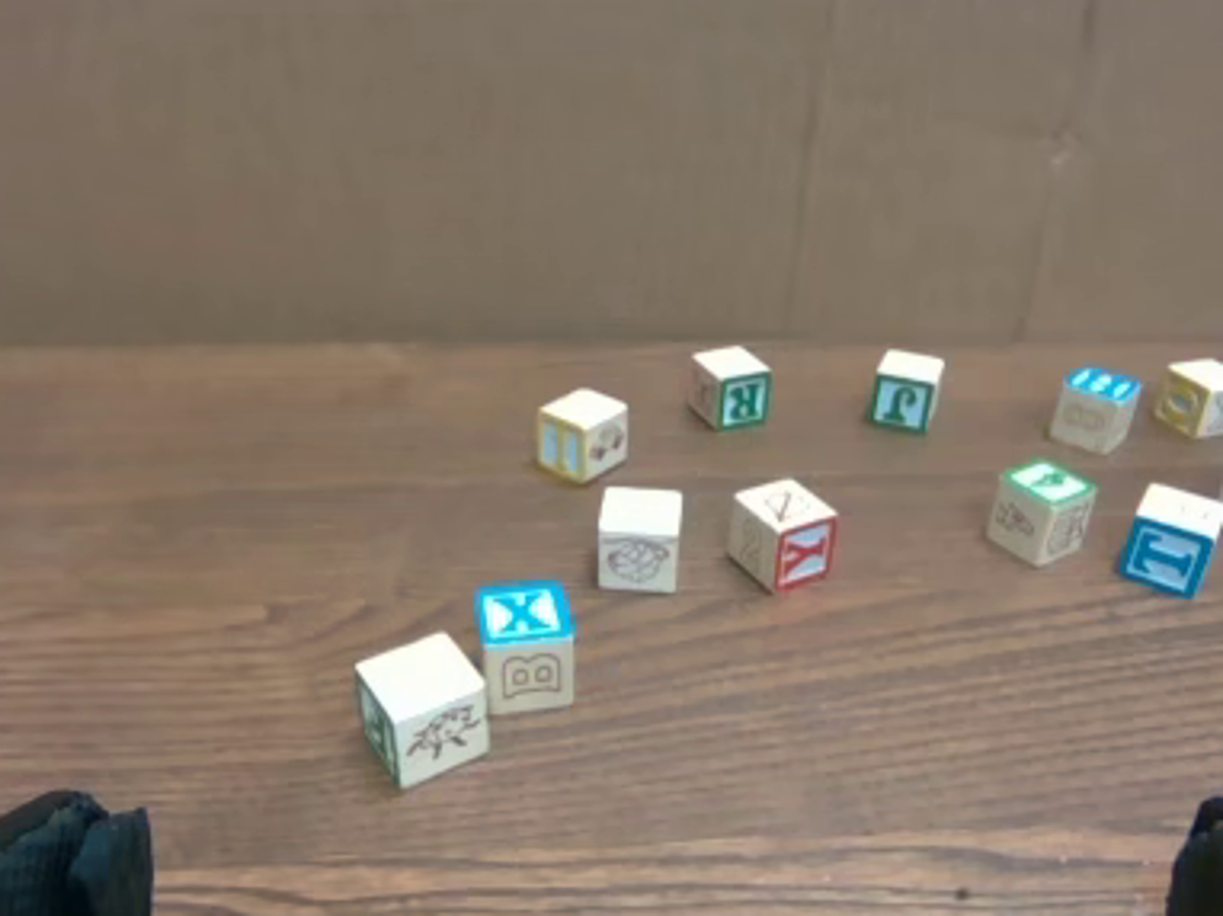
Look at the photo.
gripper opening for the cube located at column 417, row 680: 4 cm
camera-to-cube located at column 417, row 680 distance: 32 cm
